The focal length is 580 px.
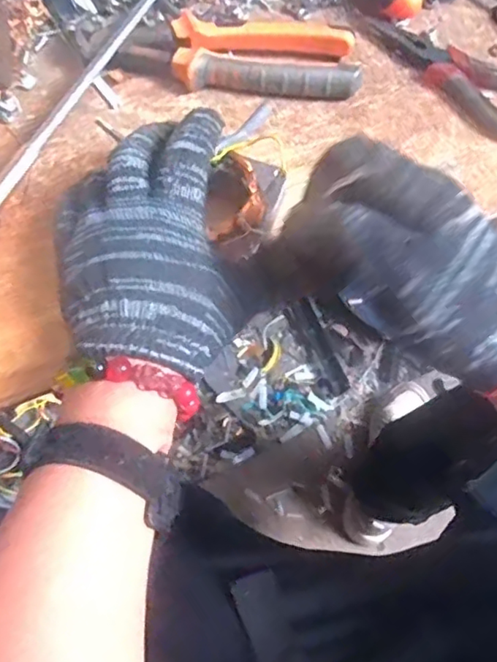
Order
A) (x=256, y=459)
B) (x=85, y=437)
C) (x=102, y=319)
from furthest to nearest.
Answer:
(x=256, y=459)
(x=102, y=319)
(x=85, y=437)

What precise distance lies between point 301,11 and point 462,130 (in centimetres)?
15.7

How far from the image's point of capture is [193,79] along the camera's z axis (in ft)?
1.304

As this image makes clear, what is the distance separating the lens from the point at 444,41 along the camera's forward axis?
1.431 feet

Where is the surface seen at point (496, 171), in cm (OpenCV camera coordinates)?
(17.4, -11.2, 39.5)

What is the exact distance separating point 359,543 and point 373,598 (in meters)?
0.556

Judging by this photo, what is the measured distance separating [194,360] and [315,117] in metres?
0.214

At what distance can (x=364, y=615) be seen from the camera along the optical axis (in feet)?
1.328

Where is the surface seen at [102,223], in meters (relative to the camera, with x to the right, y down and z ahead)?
(-0.077, -0.057, 0.308)

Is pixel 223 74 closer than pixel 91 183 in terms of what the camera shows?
No

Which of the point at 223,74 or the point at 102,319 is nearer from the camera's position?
the point at 102,319

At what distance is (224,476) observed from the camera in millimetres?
966

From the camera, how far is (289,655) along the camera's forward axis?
1.325ft

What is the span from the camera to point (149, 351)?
288mm

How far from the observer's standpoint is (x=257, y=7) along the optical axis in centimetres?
44.4

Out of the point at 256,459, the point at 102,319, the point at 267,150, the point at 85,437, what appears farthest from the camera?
the point at 256,459

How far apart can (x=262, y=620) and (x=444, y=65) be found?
423 millimetres

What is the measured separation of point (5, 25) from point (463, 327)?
34.3cm

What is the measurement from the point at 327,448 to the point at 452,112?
701 mm

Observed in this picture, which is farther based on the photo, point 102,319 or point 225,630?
point 225,630

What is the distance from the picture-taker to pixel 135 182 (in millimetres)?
309

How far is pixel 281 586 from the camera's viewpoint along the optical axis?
442 mm

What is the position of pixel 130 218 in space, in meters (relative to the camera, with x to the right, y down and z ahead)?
(-0.061, -0.058, 0.302)
